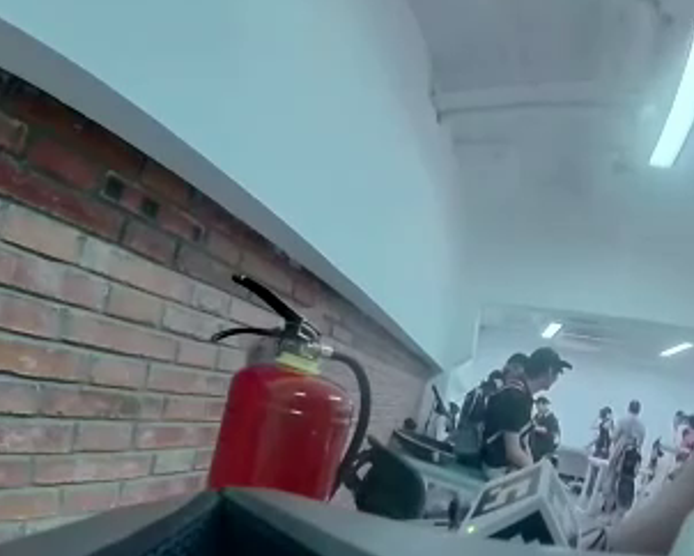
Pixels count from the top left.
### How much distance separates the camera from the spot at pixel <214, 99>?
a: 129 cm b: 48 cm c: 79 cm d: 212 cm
b: 48 cm

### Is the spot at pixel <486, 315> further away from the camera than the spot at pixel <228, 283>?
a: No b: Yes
b: Yes

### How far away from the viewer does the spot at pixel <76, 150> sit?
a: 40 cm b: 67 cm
a: 40 cm

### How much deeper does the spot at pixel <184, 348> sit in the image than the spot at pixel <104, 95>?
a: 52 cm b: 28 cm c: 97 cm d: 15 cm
b: 28 cm

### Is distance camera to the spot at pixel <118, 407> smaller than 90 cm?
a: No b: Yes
b: Yes

